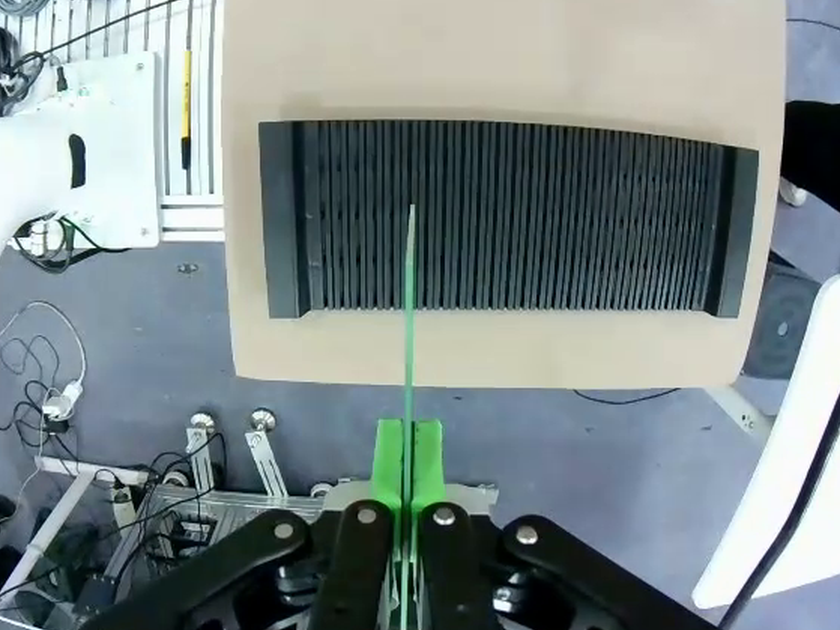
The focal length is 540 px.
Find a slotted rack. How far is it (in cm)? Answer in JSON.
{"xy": [564, 218], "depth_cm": 48.7}
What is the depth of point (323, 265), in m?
0.50
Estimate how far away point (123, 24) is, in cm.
55.3
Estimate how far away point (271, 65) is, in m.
0.46
